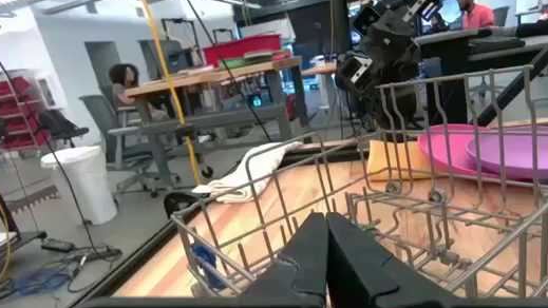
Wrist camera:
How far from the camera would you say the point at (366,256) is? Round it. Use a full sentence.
From the viewpoint of this photo, the point at (366,256) is 7 centimeters away.
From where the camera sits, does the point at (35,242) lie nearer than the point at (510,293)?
Nope.
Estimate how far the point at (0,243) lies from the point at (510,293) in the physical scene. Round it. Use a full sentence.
In the real scene, the point at (510,293) and the point at (0,243) are separated by 309 centimeters, point to point.
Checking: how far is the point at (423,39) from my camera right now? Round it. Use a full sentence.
From the viewpoint of this photo, the point at (423,39) is 111 centimeters away.
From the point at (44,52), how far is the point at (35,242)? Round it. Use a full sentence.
The actual distance between the point at (44,52) and the point at (35,242) is close to 339 centimeters.
